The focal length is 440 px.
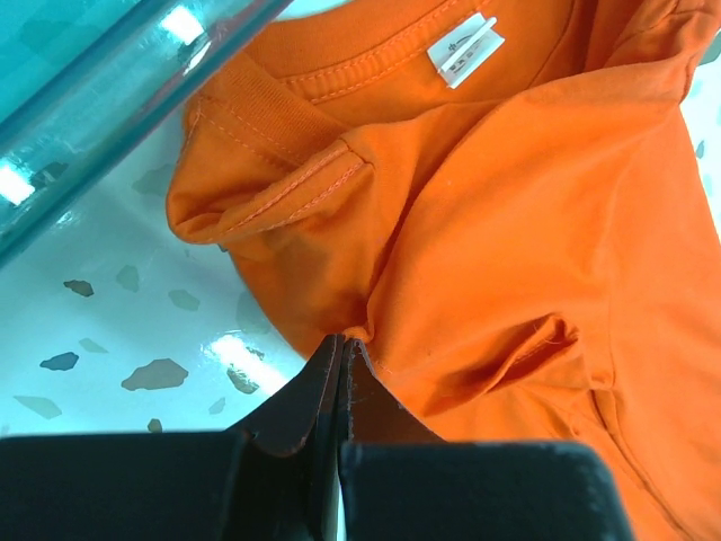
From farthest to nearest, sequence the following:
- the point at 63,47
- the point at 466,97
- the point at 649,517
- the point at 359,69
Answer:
the point at 649,517
the point at 466,97
the point at 359,69
the point at 63,47

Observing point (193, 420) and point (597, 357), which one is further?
point (597, 357)

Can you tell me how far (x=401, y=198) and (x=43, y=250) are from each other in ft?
0.398

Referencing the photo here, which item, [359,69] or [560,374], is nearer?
[359,69]

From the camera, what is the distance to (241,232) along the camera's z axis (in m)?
0.133

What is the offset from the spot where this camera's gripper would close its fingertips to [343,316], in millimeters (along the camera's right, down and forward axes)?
(-1, -9, 18)

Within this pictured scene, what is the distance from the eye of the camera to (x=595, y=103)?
0.564ft

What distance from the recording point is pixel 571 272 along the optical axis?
0.704ft

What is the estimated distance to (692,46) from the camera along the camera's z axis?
167 millimetres

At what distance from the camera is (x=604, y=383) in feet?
0.790

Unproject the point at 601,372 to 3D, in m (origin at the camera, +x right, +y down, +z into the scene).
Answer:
(0.128, 0.054, 0.239)

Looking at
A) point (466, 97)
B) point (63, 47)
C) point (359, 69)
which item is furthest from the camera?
point (466, 97)

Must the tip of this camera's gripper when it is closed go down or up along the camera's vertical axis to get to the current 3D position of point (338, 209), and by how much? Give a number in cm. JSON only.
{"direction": "up", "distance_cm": 4.6}

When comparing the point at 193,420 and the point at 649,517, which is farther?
the point at 649,517

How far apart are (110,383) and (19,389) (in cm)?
2.7

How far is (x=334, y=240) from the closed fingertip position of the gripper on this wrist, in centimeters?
3.6

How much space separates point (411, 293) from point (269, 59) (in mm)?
96

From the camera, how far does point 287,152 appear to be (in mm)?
150

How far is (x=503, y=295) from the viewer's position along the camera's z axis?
0.195 m

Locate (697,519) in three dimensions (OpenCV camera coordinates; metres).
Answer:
(0.262, 0.194, 0.345)

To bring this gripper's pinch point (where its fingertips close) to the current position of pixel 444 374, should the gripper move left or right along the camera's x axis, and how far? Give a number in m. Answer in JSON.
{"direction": "right", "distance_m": 0.044}

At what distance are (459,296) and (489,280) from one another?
0.063ft

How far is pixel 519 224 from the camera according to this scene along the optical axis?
0.188 metres

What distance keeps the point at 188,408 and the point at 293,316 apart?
0.188 ft

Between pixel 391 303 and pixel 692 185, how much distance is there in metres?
0.195

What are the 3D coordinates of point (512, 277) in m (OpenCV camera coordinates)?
(0.065, 0.002, 0.198)

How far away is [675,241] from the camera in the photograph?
244 mm
